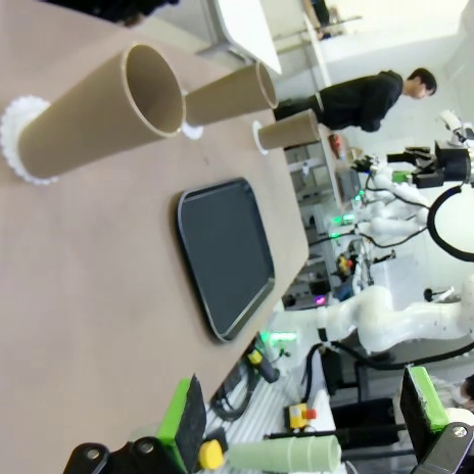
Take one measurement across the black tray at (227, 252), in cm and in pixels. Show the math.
True size ≈ 26.1 cm
Opposite edges: (208, 187), (246, 322)
Apparent size = √((246 - 208)² + (322 - 187)²) = 140 px
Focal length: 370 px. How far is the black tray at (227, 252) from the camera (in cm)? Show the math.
Distance from the camera = focal length × true size / apparent size = 370 × 26.1 / 140 = 69.0 cm
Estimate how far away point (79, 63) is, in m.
0.387
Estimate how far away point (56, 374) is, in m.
0.301
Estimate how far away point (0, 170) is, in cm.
27.4
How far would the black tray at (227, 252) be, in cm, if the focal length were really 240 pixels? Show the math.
Distance from the camera = focal length × true size / apparent size = 240 × 26.1 / 140 = 44.7 cm
